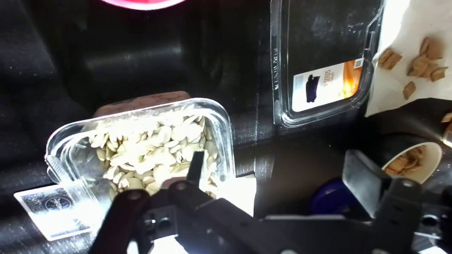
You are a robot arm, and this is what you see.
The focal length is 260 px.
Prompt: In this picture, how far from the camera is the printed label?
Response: About 31.4 centimeters.

